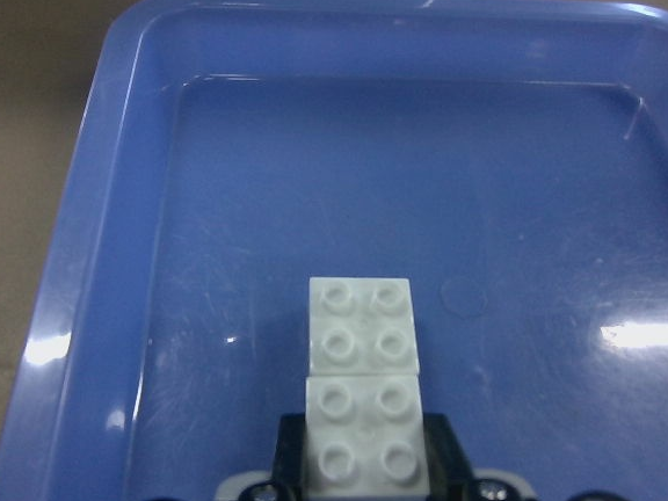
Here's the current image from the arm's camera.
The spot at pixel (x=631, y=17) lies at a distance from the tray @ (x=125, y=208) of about 23.0 centimetres.
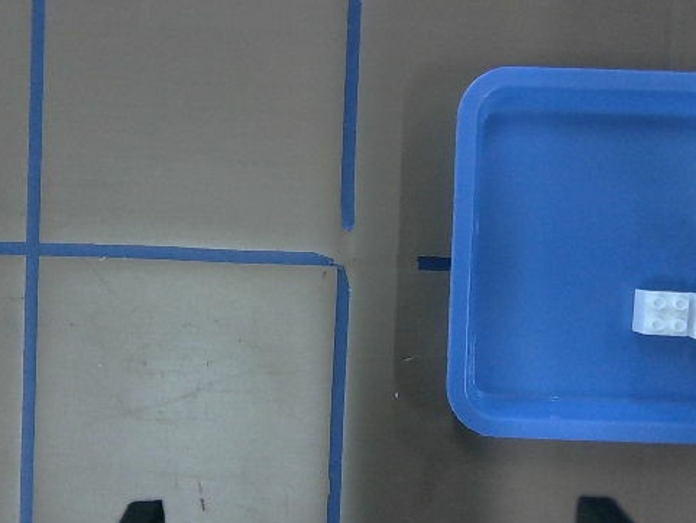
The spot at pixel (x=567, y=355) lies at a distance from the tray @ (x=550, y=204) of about 11.5 centimetres.
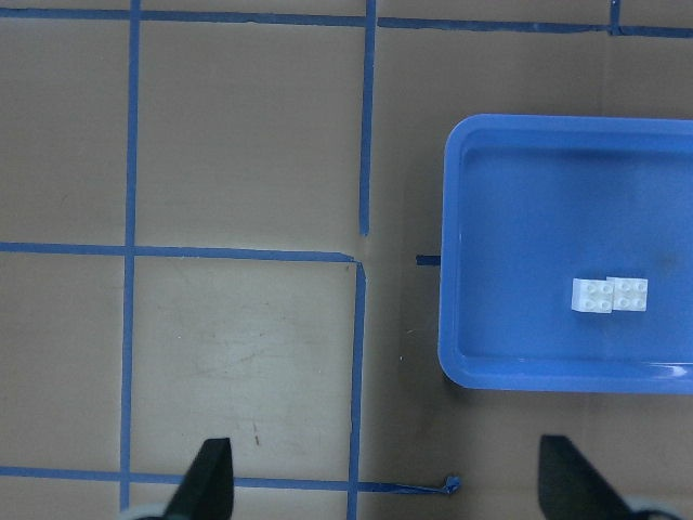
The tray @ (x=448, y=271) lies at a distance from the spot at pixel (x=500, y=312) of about 8.4 centimetres.
